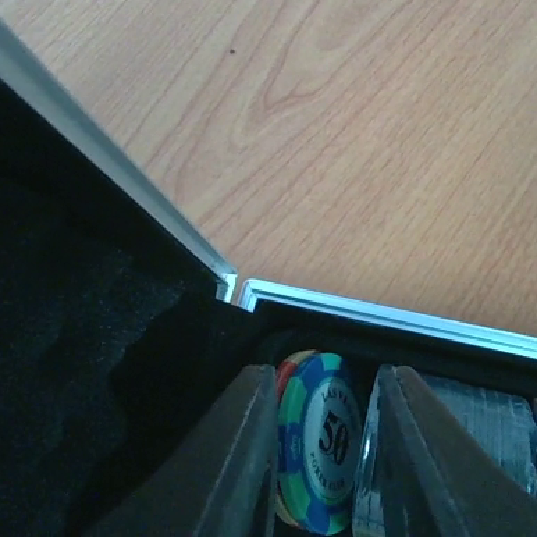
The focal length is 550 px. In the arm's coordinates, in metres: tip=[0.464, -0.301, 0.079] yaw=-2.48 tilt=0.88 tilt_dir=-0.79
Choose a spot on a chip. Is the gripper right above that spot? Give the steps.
Chip: at (320, 429)
Where the gripper would land: (350, 418)
Gap right in the picture ≈ -0.006 m
Gap up in the picture ≈ -0.003 m
Picture right, in the arm's axes = (cos(yaw), sin(yaw)) = (cos(-2.48), sin(-2.48)) = (-0.789, -0.614)
Picture up, in the arm's axes = (-sin(yaw), cos(yaw)) = (0.614, -0.789)
Move = gap right × picture right + gap up × picture up = -0.006 × (-0.789, -0.614) + (-0.003) × (0.614, -0.789) = (0.003, 0.006) m
Target = tip + move = (0.464, -0.301) + (0.003, 0.006) = (0.467, -0.295) m
Length of the move = √(0.003² + 0.006²) = 0.007 m
Lined up (within 0.02 m)? 0.007 < 0.02, so yes
